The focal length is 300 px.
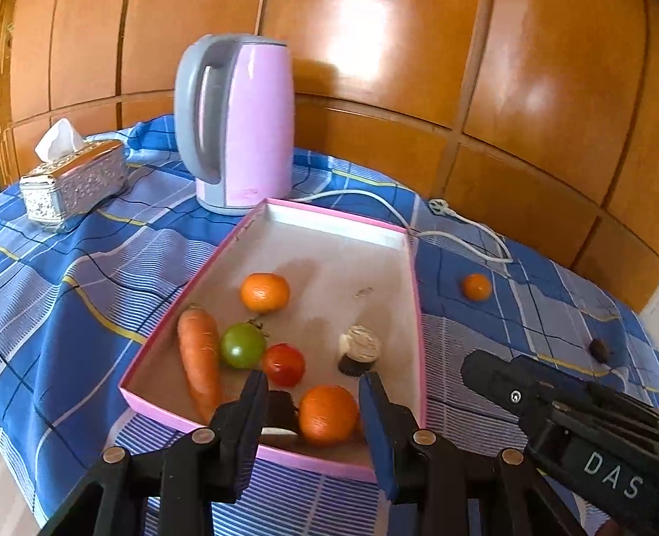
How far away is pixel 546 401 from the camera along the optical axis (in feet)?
0.243

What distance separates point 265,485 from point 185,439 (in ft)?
0.346

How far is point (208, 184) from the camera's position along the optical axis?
36.4 cm

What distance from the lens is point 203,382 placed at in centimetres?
16.6

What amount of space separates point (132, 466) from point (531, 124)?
0.658 m

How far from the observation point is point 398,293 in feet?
1.007

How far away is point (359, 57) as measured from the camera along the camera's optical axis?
0.441m

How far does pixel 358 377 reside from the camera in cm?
21.8

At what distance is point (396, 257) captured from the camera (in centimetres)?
36.1

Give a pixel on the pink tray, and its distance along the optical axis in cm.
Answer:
[413, 312], 25.5 cm

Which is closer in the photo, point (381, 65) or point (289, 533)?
point (289, 533)

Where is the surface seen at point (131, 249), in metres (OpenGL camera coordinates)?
(-0.236, 0.028, -0.307)

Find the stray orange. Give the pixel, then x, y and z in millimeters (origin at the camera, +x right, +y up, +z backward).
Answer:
(477, 286), at (181, -19, -336)

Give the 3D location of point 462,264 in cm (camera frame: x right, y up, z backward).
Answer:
(18.6, 0.8, -39.4)

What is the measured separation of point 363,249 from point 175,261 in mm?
218

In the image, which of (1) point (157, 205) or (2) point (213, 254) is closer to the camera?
(2) point (213, 254)

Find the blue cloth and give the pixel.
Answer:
(44,311)

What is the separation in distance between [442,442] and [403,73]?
0.551 meters

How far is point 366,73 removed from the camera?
0.456 meters

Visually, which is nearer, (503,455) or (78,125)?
(503,455)
